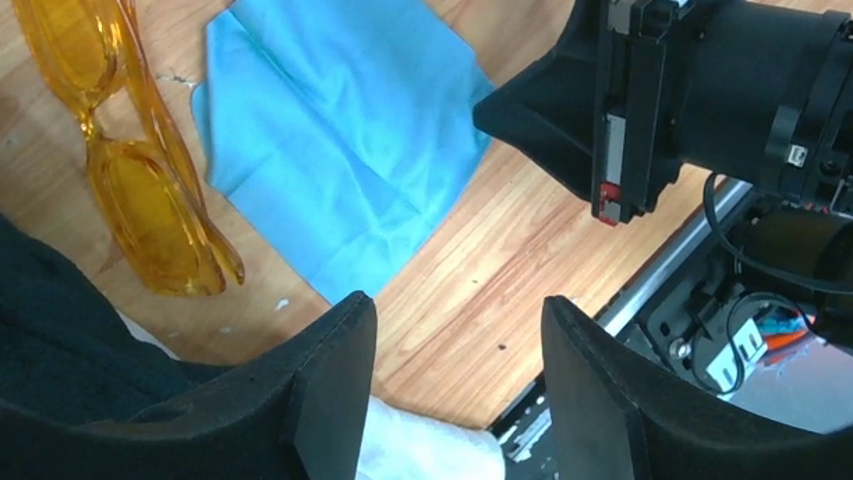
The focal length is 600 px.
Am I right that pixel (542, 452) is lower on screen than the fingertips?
Yes.

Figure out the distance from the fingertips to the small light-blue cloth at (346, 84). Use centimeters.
Approximately 15.0 cm.

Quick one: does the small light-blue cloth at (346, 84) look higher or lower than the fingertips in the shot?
Higher.

